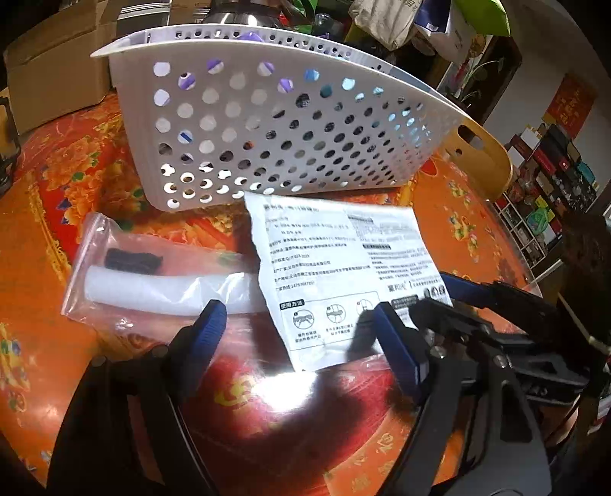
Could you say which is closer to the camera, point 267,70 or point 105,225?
point 267,70

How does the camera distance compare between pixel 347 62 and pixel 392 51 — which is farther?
pixel 392 51

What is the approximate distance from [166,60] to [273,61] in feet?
0.15

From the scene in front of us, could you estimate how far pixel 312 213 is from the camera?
15.8 cm

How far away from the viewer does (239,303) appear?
0.404 feet

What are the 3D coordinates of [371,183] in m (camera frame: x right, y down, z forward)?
(0.070, -0.055, 0.214)

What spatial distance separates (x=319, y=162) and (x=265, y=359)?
12.9cm

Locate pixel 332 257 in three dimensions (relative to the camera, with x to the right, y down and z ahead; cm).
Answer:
(1.9, 1.0, 13.9)

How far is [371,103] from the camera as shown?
117mm

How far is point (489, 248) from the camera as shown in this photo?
0.26 meters

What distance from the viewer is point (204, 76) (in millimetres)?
75

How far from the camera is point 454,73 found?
4.570 feet

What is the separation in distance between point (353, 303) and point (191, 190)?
119 mm

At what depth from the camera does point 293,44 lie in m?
0.22

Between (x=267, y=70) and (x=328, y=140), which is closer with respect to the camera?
(x=267, y=70)

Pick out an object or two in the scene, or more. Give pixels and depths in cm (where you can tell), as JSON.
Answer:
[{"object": "clear zip bag", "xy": [153, 279]}, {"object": "white printed soft packet", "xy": [340, 275], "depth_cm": 13.3}, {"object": "white perforated basket", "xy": [267, 126], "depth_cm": 11.2}]

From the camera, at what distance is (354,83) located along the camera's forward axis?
101 mm

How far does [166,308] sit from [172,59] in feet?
0.39
